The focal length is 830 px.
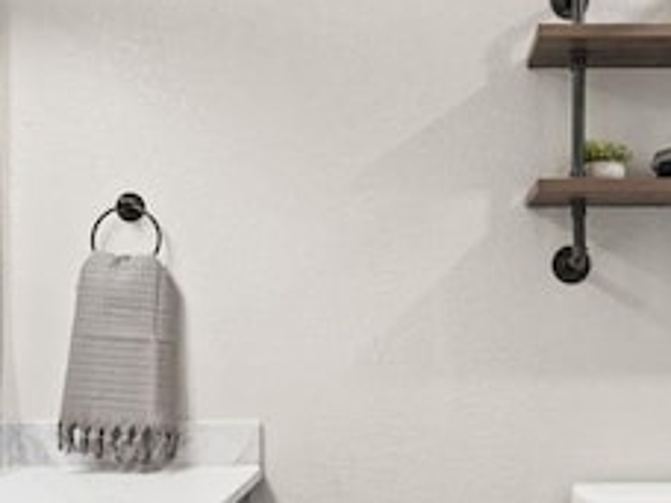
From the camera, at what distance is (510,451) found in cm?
182

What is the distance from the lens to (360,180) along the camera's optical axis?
6.21 feet

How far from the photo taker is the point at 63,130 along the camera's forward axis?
1968mm

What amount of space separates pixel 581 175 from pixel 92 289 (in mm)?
1075

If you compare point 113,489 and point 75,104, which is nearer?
point 113,489

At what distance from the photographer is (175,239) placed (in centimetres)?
192

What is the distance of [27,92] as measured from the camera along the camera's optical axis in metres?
1.99

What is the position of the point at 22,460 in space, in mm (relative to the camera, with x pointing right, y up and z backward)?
(-731, -497, -1935)

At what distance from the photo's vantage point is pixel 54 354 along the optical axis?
195 centimetres

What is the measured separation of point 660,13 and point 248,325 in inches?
45.7

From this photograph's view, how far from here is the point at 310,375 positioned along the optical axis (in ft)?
6.13

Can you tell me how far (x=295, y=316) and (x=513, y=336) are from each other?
1.62ft

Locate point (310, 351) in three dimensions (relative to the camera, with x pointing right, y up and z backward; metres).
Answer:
(-0.06, -0.23, -1.87)

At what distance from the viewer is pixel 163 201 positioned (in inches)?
75.9

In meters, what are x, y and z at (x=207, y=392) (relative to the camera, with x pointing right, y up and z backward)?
(-0.29, -0.33, -1.88)

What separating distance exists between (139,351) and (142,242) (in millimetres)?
269

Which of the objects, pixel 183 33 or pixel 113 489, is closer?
pixel 113 489

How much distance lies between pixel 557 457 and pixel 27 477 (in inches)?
45.9

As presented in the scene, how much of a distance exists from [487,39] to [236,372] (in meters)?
0.94

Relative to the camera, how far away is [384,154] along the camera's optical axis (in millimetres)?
1897
